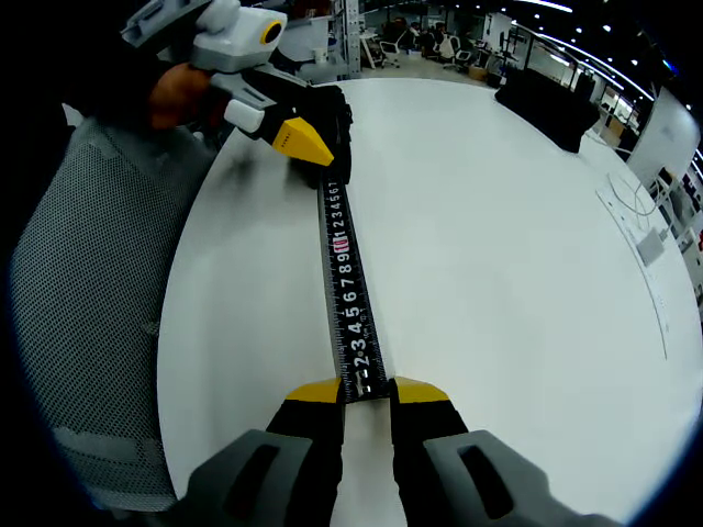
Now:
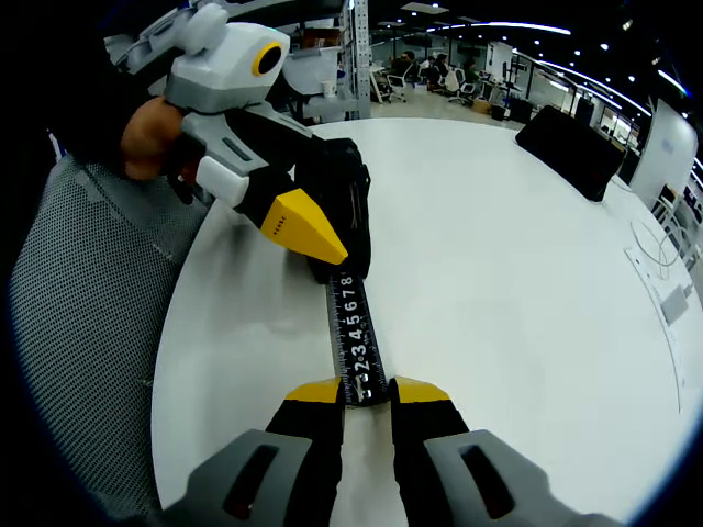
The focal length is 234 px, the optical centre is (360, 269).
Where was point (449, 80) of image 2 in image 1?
[444, 47]
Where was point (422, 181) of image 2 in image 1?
[401, 125]
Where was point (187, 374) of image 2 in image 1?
[198, 277]
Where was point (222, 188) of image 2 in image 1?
[244, 119]
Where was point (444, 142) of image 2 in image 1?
[425, 97]
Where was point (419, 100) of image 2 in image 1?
[412, 66]
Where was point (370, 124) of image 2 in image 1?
[360, 83]
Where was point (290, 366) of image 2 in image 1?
[288, 251]
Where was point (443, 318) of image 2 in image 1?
[412, 214]
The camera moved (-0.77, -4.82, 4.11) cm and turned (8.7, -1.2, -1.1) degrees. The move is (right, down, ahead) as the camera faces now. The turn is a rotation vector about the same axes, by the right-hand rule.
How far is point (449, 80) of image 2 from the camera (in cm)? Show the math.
Same point in image 1: (444, 47)
Lens distortion: too large to triangulate
Depth by eye ≈ 324.7 cm
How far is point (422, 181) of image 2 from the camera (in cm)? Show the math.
Same point in image 1: (401, 125)
Lens distortion: too large to triangulate
Depth by eye ≈ 25.0 cm
